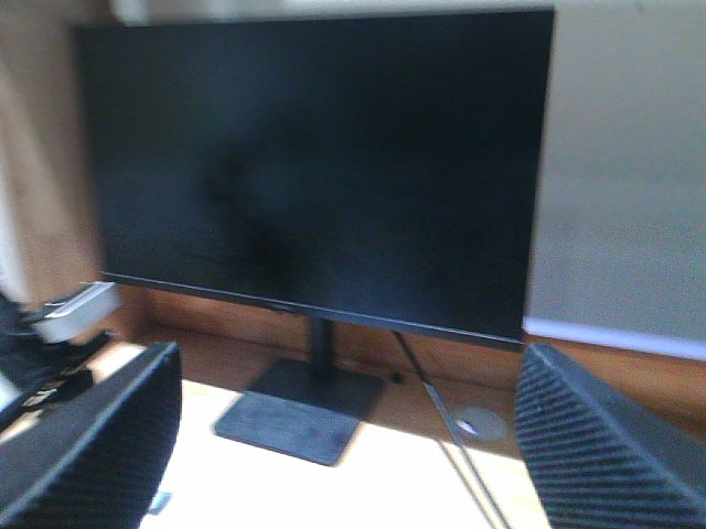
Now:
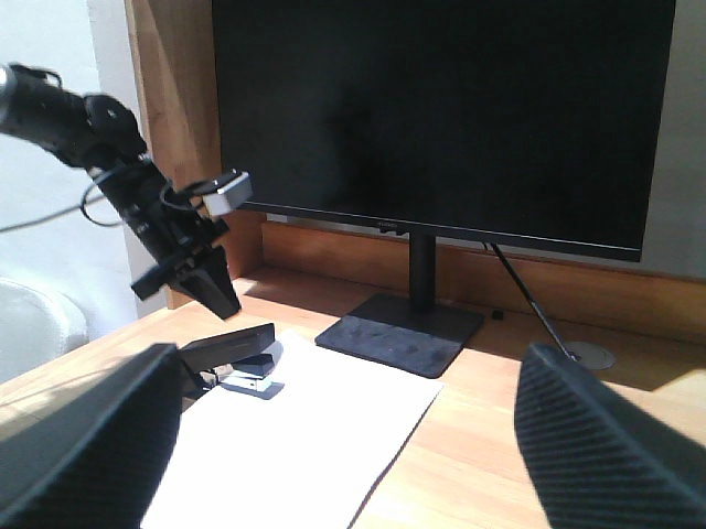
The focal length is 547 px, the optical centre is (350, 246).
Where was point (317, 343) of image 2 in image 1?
[213, 431]
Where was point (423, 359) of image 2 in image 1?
[323, 444]
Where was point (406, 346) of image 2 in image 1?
[306, 428]
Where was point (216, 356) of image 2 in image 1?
hidden
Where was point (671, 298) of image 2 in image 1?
hidden
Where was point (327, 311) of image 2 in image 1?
[224, 384]
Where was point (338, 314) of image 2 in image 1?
[236, 388]
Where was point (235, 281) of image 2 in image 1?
[123, 350]
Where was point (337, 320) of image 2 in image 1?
[235, 397]
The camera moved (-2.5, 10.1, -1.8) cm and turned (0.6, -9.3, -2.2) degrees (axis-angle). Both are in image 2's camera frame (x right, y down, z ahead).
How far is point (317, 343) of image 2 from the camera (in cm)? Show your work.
In image 1: (213, 431)
Lens distortion: small
Without the rotation = (213, 431) rotated by (-0.6, 9.3, 2.2) degrees = (297, 429)
Disparity in y = 429 - 343 = 86 px
Pixels from centre = 429 - 246 = 183 px
Depth = (focal length * move down - pixels from centre * move ahead) / disparity = (547 * 10.1 - 183 * (-1.8)) / 86 = (5524.7 - (-329.4)) / 86 = 5854.1 / 86 = 68.1 cm
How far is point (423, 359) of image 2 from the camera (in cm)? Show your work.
In image 1: (323, 444)
Lens distortion: small
Without the rotation = (323, 444) rotated by (-0.6, 9.3, 2.2) degrees = (404, 452)
Disparity in y = 452 - 359 = 93 px
Pixels from centre = 452 - 246 = 206 px
Depth = (focal length * move down - pixels from centre * move ahead) / disparity = (547 * 10.1 - 206 * (-1.8)) / 93 = (5524.7 - (-370.8)) / 93 = 5895.5 / 93 = 63.4 cm
